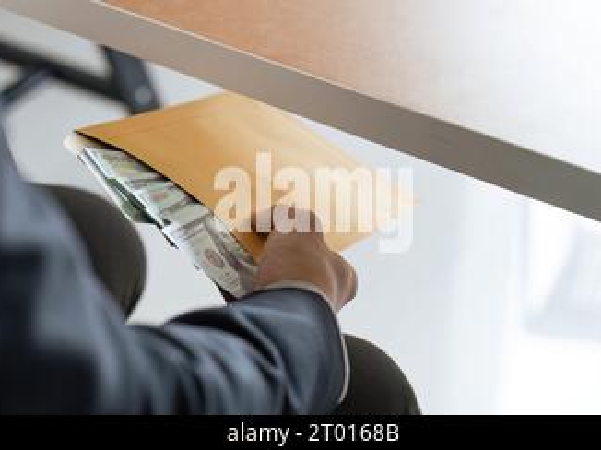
Determine the length of the manila envelope at (229,144).

24.0 centimeters

